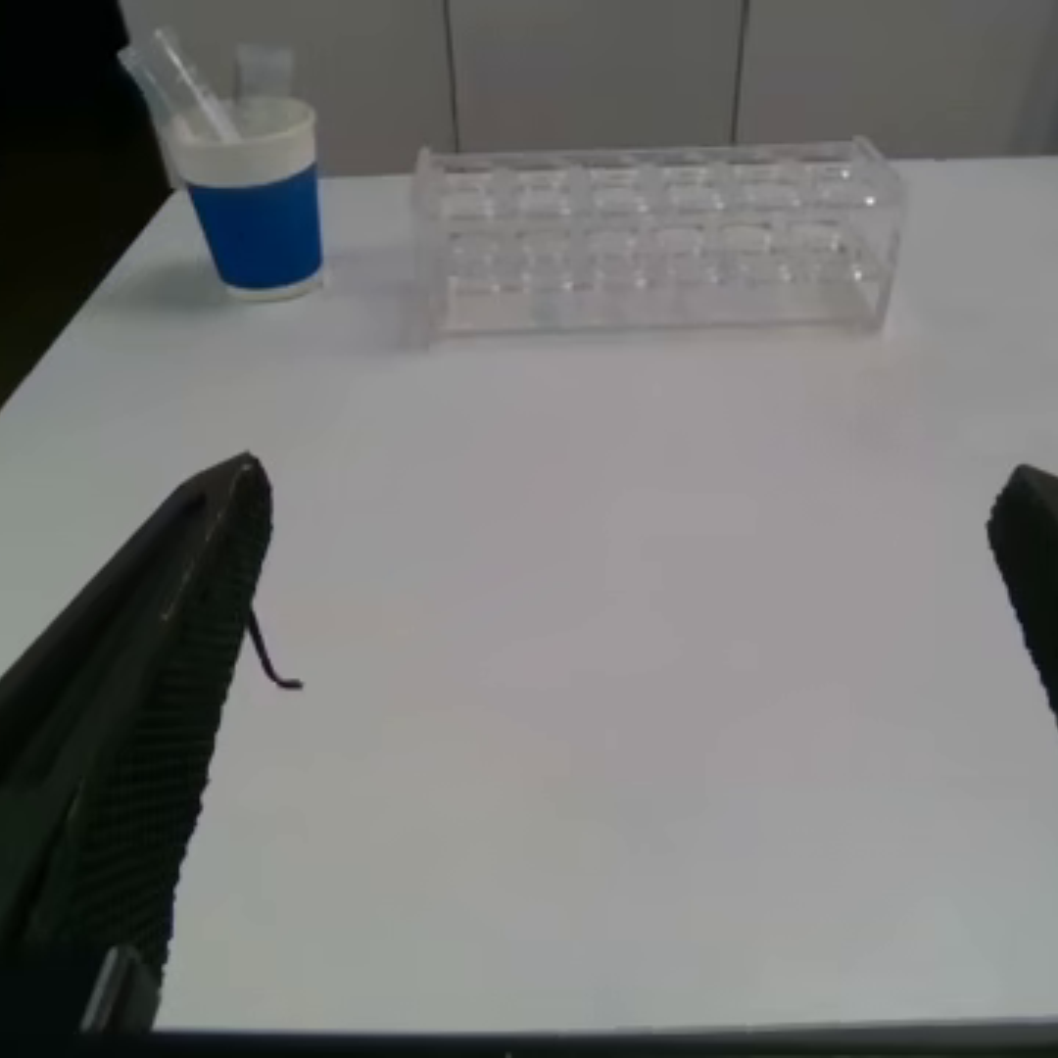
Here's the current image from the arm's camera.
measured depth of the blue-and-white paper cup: 48 cm
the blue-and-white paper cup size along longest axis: 10 cm
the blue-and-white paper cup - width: 6 cm
